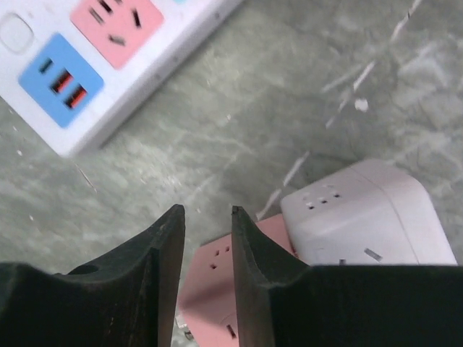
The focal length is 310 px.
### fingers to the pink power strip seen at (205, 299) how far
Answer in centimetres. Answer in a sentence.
It's 3.9 cm.

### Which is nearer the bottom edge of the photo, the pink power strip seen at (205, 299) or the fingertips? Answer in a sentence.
The pink power strip seen at (205, 299) is nearer the bottom of the photo than the fingertips.

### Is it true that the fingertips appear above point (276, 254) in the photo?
Yes.

